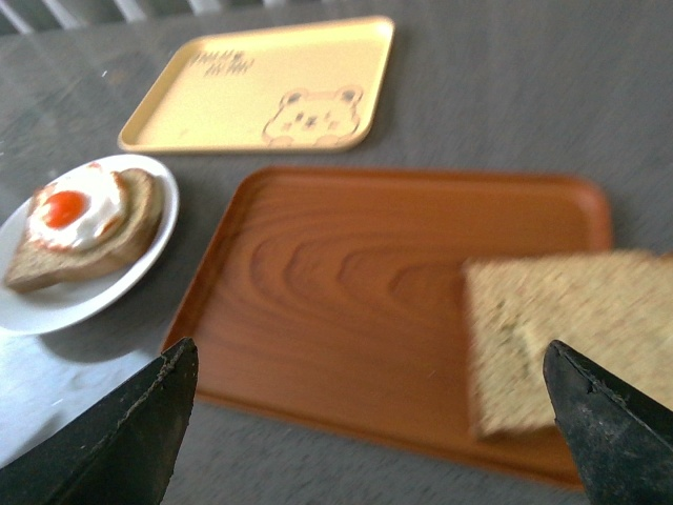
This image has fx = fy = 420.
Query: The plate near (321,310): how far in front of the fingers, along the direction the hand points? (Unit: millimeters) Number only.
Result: 172
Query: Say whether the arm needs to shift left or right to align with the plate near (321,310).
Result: left
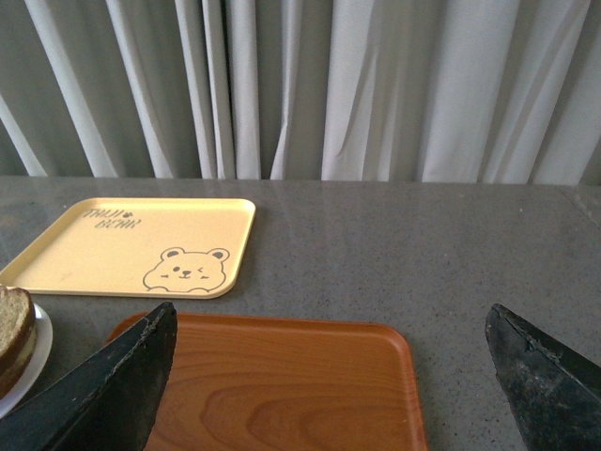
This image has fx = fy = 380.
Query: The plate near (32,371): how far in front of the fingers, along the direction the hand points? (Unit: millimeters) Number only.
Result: 146
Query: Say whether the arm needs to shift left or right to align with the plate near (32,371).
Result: left
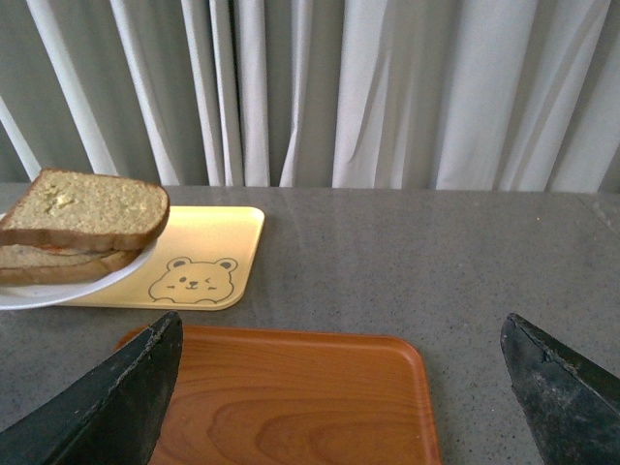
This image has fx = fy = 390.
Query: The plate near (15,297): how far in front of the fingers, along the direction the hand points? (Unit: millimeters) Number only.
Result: 206
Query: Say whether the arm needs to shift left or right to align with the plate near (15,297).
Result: left
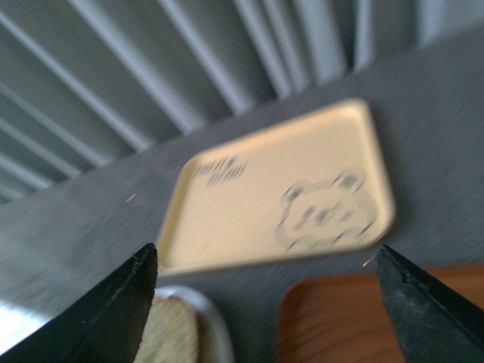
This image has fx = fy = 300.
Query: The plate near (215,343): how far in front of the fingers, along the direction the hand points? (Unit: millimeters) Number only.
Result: 85
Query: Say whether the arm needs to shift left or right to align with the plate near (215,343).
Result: left
